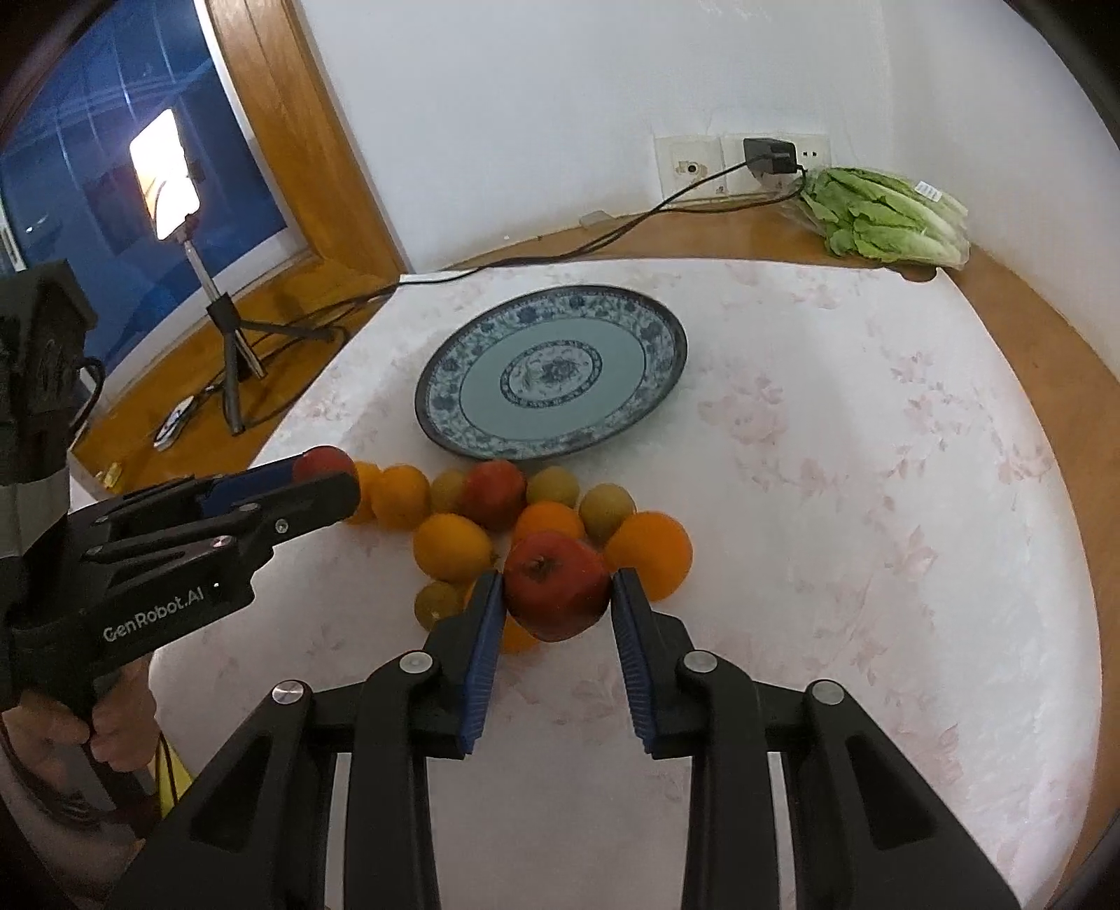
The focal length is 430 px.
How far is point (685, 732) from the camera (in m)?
0.062
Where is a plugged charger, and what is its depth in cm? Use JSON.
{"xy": [775, 156], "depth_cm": 34.2}
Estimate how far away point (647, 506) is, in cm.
20.1
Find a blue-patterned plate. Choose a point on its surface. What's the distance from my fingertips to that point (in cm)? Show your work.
Where the fingertips would meet: pixel (565, 589), depth ≈ 12.9 cm
Blue-patterned plate: pixel (554, 371), depth ≈ 27.4 cm
Forward = object depth − fingertip depth = 27.4 − 12.9 = 14.5 cm
Right of the fingertips ≈ -0.6 cm
Down from the fingertips ≈ -10.0 cm
Distance = √(forward² + right² + down²) = √(14.5² + (-0.6)² + (-10.0)²) = 17.6 cm
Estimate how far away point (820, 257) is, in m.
0.324
